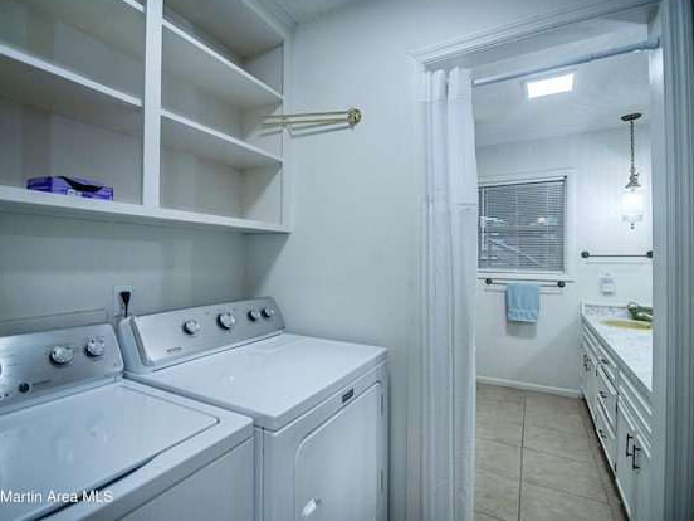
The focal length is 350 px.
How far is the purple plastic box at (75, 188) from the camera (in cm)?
102.9
